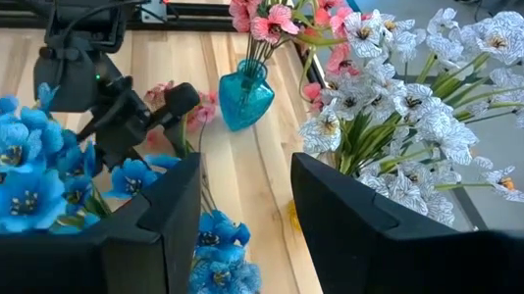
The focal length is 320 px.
Operator: find the forward offset of the teal vase from the fingertips along the gripper's pointing direction
(in centimeters) Return JSON.
Robot: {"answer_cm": 36.8}
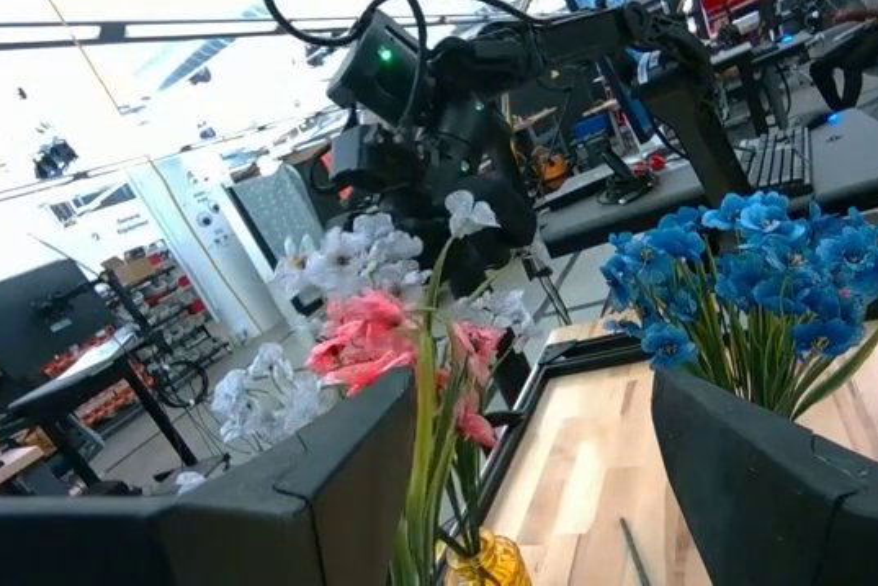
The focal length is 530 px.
Operator: find the forward offset of the yellow vase from the fingertips along the gripper's pointing direction
(in centimeters) Return JSON.
Robot: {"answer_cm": 25.5}
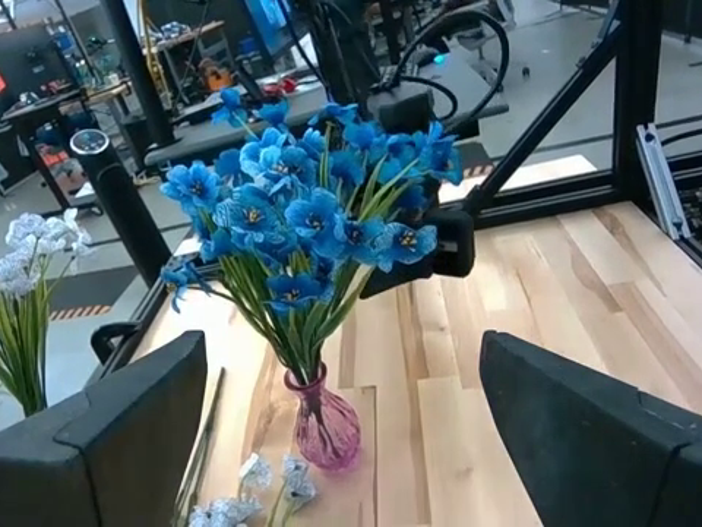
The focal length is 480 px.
Operator: find the forward offset of the purple vase from the fingertips along the gripper's pointing direction
(in centimeters) Return JSON.
Robot: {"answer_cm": 24.4}
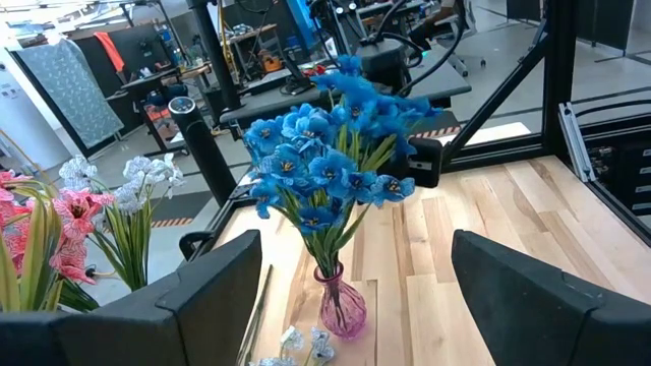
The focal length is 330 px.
Operator: find the forward offset of the purple vase from the fingertips along the gripper's pointing direction
(in centimeters) Return JSON.
Robot: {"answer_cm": 23.7}
